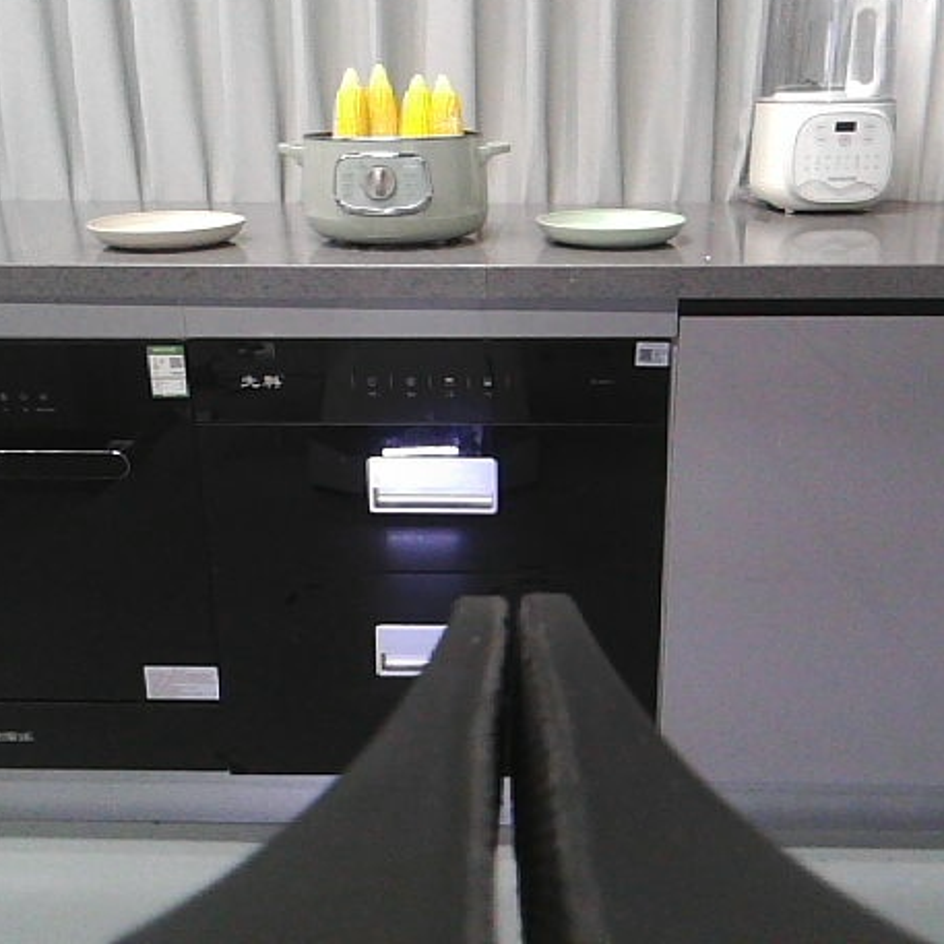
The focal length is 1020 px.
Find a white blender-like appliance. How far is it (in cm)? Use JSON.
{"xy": [821, 137], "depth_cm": 153.6}
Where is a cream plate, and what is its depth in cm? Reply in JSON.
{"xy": [215, 226], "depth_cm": 129.8}
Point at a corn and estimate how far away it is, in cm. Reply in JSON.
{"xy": [354, 116], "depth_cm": 137.7}
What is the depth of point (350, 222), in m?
1.274
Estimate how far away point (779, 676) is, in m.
1.368
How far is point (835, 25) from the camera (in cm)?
155.4
